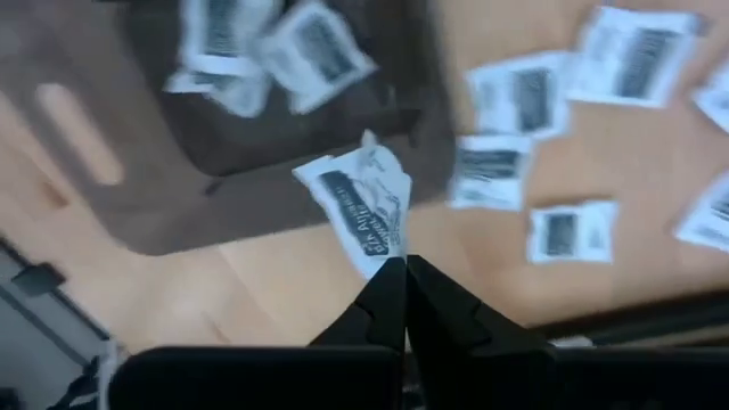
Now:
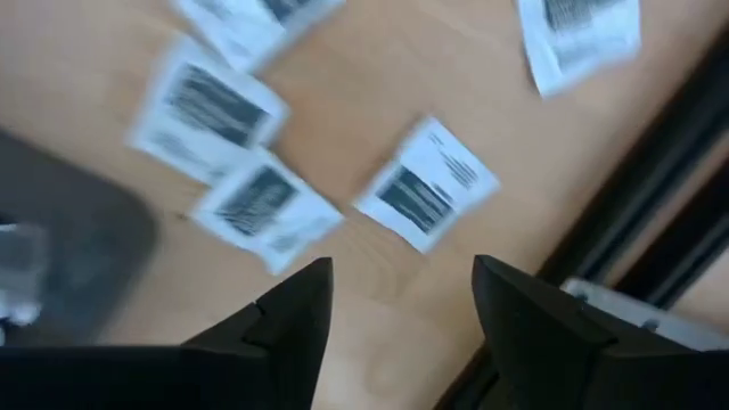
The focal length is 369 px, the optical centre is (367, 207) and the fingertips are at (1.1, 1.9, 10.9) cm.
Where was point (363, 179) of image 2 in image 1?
[550, 202]
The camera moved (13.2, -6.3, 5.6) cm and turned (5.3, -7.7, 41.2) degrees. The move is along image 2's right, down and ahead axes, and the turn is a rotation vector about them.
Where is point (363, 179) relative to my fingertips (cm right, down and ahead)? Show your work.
Match in image 1: (550, 202)
Lens distortion: small
Without the rotation = (550, 202) rotated by (-5.3, 7.7, -41.2) degrees = (568, 90)
Shift in x = 568 - 363 = 205 px
Pixels from centre = 568 - 367 = 201 px
Depth = (focal length · move right - pixels from centre · move ahead) / shift = (369 · 13.2 - 201 · 5.6) / 205 = (4870.8 - 1125.6) / 205 = 3745.2 / 205 = 18.3 cm
Right of the camera = (x - centre x) · depth / focal length = (363 - 367) · 18.3 / 369 = -0.2 cm
Down from the camera = (y - centre y) · depth / focal length = (179 - 207) · 18.3 / 369 = -1.4 cm
From the fingertips = (right, down, depth) - fingertips = (-0.2, -1.4, 18.3) - (1.1, 1.9, 10.9) = (-1.3, -3.3, 7.4) cm
Between the fingers? no
